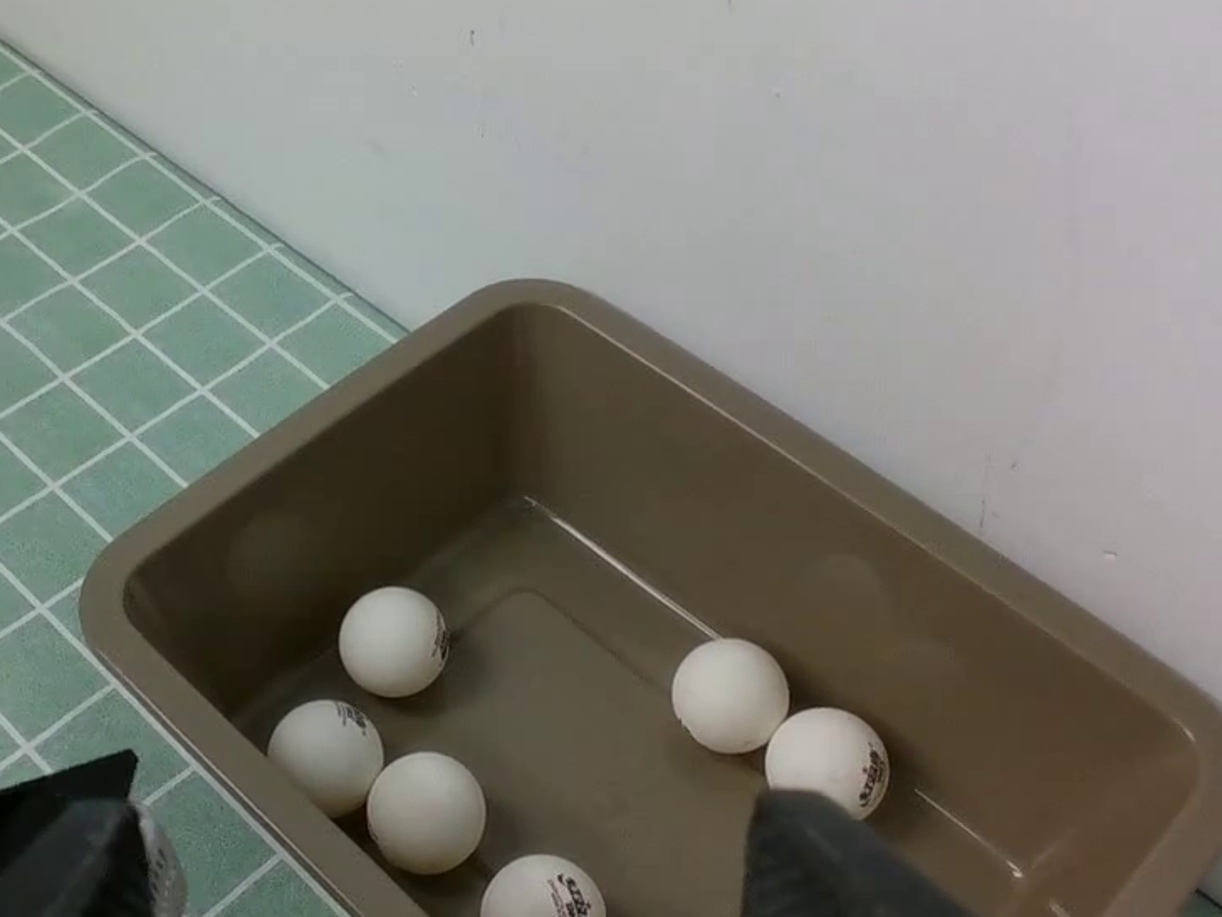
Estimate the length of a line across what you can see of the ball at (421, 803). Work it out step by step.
Physical size ≈ 4.0 cm
Edge pixels: (400, 760), (453, 866)
Size in the image = √((453 - 400)² + (866 - 760)²) = 119 px
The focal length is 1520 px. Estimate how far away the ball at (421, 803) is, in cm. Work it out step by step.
Distance = focal length · physical size / size in the image = 1520 · 4.0 / 119 = 51.1 cm
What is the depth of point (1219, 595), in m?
0.440
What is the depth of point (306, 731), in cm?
53.6
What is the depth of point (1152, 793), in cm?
46.9
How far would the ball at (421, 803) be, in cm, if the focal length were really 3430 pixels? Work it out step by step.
Distance = focal length · physical size / size in the image = 3430 · 4.0 / 119 = 115.3 cm
